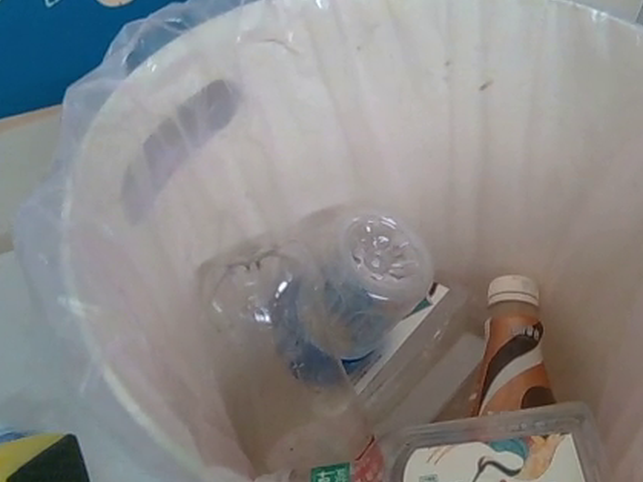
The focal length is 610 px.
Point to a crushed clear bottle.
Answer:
(344, 280)

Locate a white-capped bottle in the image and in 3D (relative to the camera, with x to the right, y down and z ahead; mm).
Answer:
(510, 349), at (112, 64, 351)

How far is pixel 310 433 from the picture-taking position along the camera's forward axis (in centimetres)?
34.7

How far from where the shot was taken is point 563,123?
0.302 metres

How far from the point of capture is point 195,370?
290 millimetres

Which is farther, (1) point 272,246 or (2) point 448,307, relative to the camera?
(2) point 448,307

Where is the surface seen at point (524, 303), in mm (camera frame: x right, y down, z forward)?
(126, 39, 367)

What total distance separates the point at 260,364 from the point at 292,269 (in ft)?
0.183

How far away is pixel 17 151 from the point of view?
0.513 m

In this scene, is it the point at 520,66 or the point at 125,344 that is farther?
the point at 520,66

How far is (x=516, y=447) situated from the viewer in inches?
10.28

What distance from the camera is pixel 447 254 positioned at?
39.7 centimetres

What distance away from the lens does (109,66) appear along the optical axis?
22.8 centimetres

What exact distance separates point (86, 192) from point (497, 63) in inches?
8.35

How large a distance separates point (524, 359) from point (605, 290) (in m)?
0.061

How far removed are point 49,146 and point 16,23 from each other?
109mm

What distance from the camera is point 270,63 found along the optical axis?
0.292 meters

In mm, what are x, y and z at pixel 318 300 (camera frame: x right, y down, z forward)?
(-1, 32, 327)

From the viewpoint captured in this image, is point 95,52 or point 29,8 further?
point 95,52
